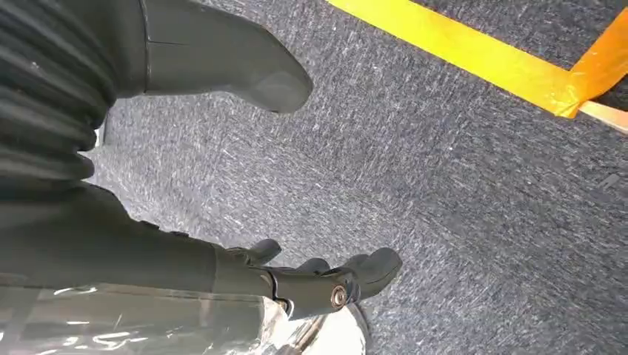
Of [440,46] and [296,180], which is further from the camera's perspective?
[296,180]

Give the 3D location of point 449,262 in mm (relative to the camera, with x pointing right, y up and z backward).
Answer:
(290, -178, -688)

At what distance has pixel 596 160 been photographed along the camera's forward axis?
1.665 feet

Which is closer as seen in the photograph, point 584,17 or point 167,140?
point 584,17

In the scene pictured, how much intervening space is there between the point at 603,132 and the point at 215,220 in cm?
97.4

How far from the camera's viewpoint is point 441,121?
604 millimetres

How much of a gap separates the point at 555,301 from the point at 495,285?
10.3 centimetres

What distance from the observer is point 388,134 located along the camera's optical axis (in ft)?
2.173

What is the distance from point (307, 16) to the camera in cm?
66.3

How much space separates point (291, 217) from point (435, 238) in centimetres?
37.3

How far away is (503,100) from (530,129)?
6.7cm

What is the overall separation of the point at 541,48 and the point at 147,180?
3.937 ft

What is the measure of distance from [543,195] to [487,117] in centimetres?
17.0

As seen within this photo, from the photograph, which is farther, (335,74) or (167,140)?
(167,140)

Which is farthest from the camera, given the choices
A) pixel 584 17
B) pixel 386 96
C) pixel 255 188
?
pixel 255 188

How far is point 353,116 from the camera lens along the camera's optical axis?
0.688 m

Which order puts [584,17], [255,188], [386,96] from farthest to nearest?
1. [255,188]
2. [386,96]
3. [584,17]

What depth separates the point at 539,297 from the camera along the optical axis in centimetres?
61.7

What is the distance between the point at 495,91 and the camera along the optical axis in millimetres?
544

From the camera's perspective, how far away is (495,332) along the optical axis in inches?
26.85

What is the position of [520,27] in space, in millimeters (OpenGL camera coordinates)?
(324, 240, -499)

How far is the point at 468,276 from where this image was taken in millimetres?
677

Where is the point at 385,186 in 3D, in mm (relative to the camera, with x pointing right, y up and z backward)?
(156, -14, -705)
